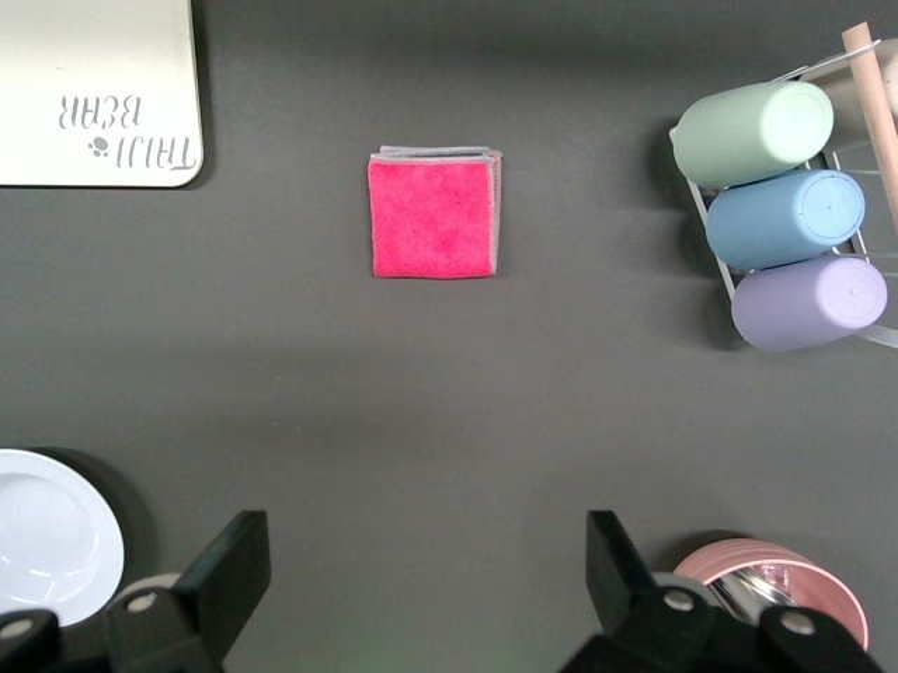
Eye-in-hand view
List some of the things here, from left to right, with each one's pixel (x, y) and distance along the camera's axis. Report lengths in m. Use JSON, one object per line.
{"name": "white plate", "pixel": [62, 546], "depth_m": 0.620}
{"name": "pink cloth", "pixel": [435, 213], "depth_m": 0.515}
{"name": "green cup", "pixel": [754, 132], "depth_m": 0.384}
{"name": "blue cup", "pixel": [792, 216], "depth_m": 0.393}
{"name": "pink bowl", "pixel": [811, 586], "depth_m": 0.560}
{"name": "purple cup", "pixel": [821, 300], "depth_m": 0.398}

